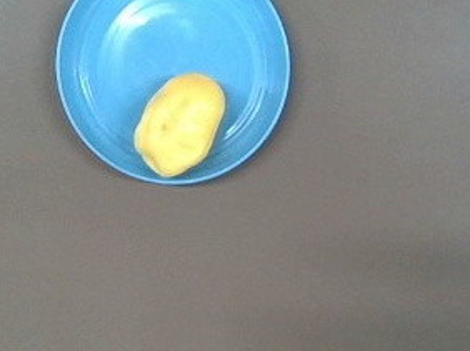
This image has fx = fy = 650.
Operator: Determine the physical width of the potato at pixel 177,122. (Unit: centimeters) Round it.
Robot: 6 centimeters
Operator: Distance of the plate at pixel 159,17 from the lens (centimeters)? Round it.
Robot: 56 centimeters
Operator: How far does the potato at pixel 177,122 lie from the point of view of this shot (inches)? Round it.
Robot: 21 inches
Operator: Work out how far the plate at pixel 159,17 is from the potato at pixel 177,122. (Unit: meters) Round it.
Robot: 0.10 meters
